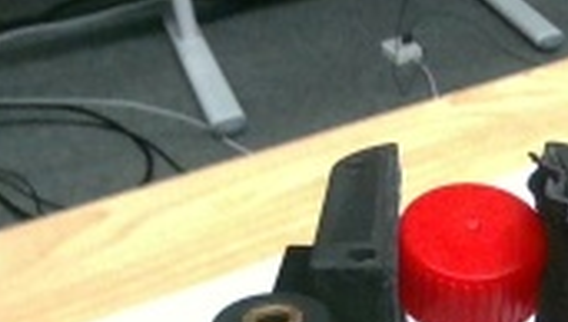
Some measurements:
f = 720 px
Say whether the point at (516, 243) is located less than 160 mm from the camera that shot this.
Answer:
yes
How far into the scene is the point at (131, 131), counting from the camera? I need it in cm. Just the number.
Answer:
147
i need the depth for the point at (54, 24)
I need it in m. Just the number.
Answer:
1.85
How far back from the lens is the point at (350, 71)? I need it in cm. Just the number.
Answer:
157
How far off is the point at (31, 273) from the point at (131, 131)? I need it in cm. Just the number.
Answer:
114
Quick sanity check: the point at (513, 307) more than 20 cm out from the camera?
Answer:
no
